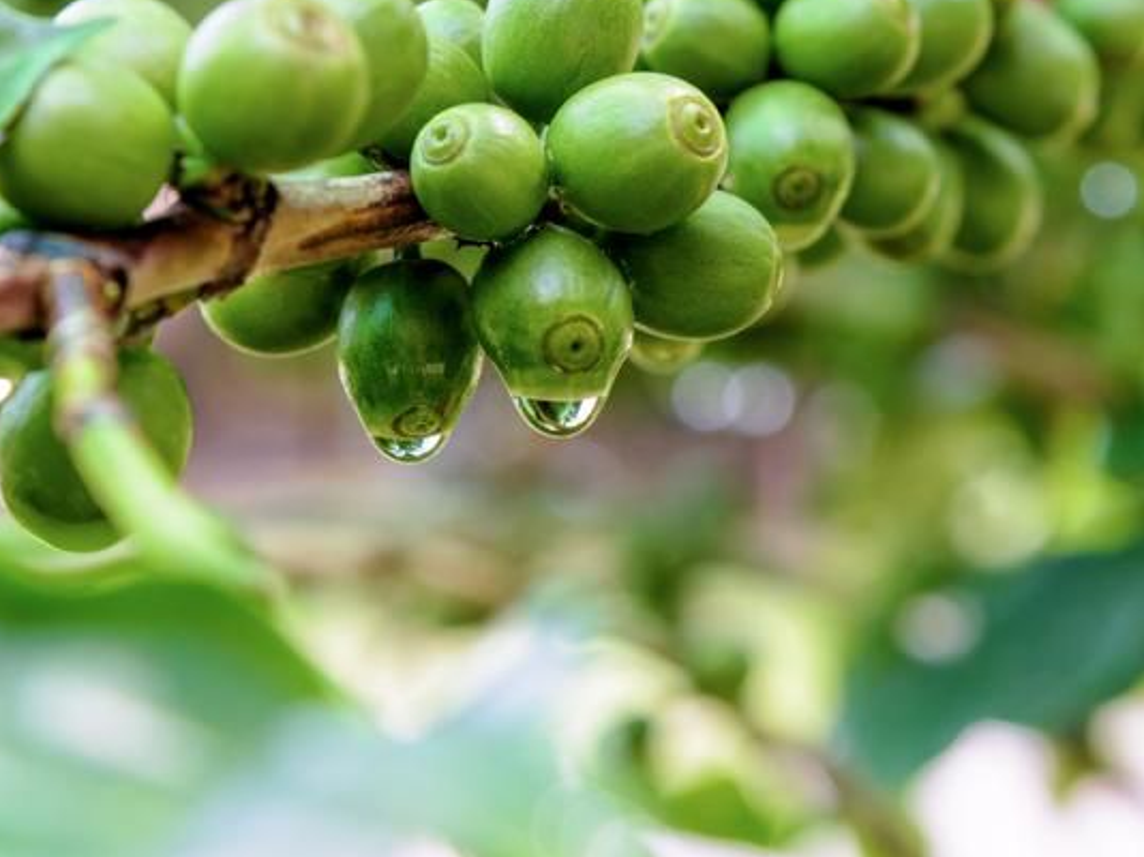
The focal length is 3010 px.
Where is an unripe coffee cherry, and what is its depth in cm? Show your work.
Location: (52, 465)
Edge pixels: (5, 508), (178, 380)
Size in the image = sqrt((178 - 5)**2 + (508 - 380)**2) = 215 px
Physical size ~ 1.6 cm
Depth = focal length * physical size / size in the image = 3010 * 1.6 / 215 = 22.4 cm
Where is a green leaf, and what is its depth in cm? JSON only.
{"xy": [1022, 650], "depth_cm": 46.1}
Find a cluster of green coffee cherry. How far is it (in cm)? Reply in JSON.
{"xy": [697, 84], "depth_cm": 25.9}
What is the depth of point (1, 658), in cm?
19.4
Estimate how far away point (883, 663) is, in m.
0.49
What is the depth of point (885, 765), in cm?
45.7
